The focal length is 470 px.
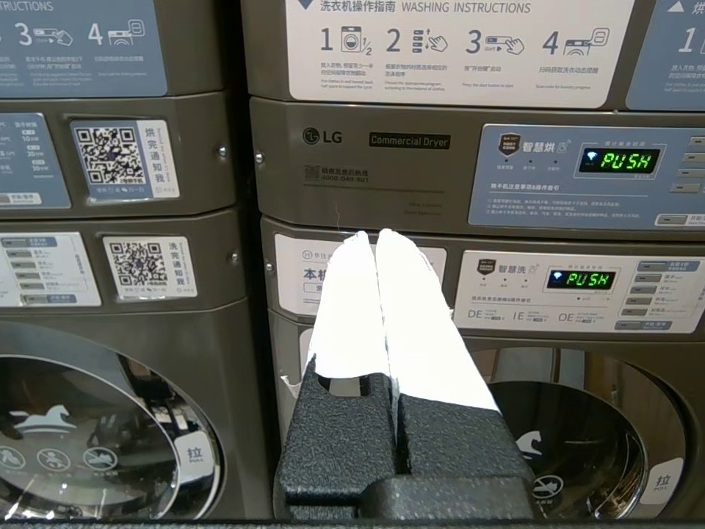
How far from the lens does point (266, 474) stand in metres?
0.82

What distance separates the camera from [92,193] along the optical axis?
0.51 meters

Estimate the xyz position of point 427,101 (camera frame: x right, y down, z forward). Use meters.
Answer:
(0.067, -0.147, 0.434)

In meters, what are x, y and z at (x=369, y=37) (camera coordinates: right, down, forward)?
(0.014, -0.195, 0.411)

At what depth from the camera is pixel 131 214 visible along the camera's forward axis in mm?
526

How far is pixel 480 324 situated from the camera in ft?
1.84

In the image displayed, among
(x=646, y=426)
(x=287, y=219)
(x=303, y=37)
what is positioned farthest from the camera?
(x=646, y=426)

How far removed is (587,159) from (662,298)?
20.4 centimetres

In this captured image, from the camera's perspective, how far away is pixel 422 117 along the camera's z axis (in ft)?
1.45

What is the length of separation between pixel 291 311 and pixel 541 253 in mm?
290

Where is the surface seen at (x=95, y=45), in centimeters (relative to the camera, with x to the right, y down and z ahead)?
(-23.9, -20.4, 43.4)

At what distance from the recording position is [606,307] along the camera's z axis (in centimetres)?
54.7

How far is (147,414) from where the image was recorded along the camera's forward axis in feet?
2.29

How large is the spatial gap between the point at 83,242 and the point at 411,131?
15.30 inches

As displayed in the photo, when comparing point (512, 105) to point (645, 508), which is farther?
point (645, 508)

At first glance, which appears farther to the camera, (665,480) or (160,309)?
(665,480)

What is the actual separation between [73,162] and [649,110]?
0.56m

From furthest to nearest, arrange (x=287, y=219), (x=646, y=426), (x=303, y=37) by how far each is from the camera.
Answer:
(x=646, y=426) > (x=287, y=219) > (x=303, y=37)

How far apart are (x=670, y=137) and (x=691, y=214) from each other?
92 millimetres

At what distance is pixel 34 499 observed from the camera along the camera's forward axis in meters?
0.80

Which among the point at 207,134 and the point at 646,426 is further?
the point at 646,426

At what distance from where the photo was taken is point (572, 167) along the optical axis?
45.8 centimetres

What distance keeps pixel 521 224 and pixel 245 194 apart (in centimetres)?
30.9
